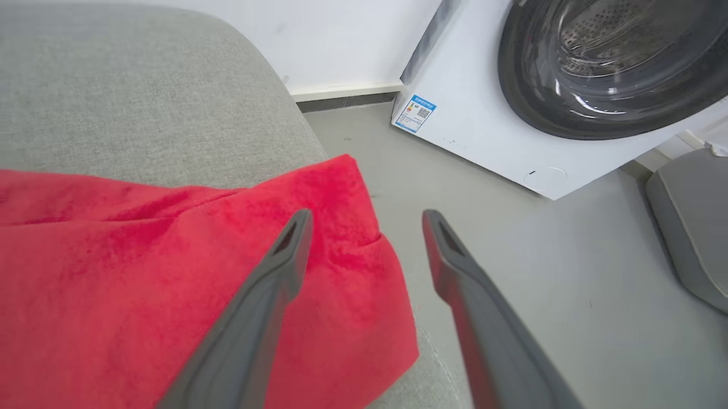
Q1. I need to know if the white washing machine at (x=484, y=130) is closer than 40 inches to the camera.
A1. yes

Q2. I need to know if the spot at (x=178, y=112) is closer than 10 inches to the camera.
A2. yes

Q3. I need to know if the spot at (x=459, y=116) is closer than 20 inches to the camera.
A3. no

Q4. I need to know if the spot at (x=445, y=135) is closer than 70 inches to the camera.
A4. yes

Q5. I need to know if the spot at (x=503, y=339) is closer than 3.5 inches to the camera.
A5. yes

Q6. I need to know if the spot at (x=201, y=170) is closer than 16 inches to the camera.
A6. yes

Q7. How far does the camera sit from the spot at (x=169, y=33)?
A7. It's 8.7 inches away.

